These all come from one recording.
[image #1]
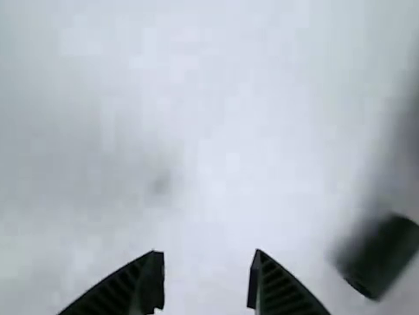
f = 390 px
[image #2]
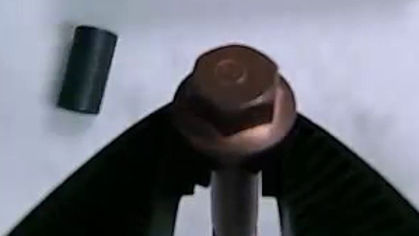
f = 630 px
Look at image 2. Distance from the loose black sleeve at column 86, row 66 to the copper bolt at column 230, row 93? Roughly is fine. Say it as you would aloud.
Nineteen centimetres

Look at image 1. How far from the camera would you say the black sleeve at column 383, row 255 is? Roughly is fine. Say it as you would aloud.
Eighteen centimetres

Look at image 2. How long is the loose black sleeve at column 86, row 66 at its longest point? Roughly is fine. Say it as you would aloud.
Four centimetres

